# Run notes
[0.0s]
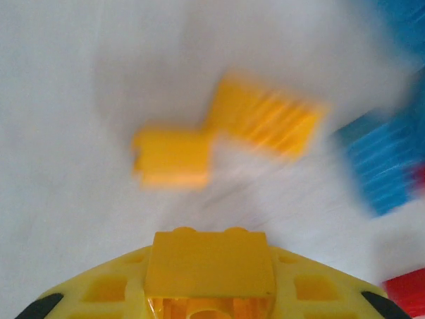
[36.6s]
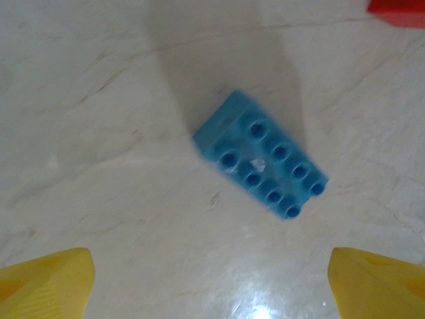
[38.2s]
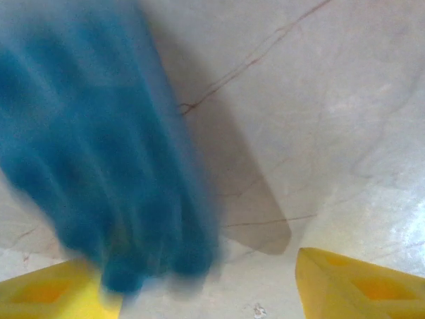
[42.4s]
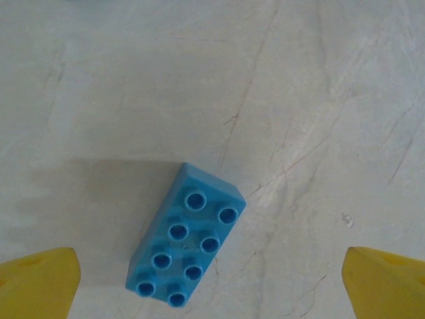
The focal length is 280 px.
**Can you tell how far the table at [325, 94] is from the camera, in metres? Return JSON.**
{"answer_m": 0.138}

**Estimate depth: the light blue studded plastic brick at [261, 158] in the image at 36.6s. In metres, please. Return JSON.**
{"answer_m": 0.119}

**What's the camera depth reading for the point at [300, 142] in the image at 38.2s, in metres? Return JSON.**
{"answer_m": 0.071}

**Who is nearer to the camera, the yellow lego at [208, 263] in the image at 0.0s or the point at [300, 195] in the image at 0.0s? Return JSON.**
{"answer": "yellow lego at [208, 263] in the image at 0.0s"}

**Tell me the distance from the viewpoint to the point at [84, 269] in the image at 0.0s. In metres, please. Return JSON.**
{"answer_m": 0.192}

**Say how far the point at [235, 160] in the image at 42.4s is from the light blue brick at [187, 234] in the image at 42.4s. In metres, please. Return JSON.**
{"answer_m": 0.044}

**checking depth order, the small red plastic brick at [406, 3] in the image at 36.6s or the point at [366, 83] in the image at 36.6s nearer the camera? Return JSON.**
{"answer": "small red plastic brick at [406, 3] in the image at 36.6s"}

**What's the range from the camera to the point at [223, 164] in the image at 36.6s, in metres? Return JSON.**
{"answer_m": 0.114}

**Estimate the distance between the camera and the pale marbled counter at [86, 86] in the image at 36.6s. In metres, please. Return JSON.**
{"answer_m": 0.106}

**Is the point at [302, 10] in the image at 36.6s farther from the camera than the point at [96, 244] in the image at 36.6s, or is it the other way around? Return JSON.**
{"answer": "point at [96, 244] in the image at 36.6s"}

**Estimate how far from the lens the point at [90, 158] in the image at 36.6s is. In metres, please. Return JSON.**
{"answer_m": 0.119}

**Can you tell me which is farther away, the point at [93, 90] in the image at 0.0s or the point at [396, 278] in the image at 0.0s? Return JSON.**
{"answer": "point at [396, 278] in the image at 0.0s"}

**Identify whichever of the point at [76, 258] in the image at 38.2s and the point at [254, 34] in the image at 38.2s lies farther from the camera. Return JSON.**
{"answer": "point at [76, 258] in the image at 38.2s"}

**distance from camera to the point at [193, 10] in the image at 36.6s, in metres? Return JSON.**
{"answer_m": 0.104}

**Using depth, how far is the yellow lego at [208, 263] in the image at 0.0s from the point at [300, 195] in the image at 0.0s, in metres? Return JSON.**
{"answer_m": 0.141}

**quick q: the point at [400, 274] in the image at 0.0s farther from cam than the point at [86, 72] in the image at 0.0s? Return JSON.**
{"answer": true}

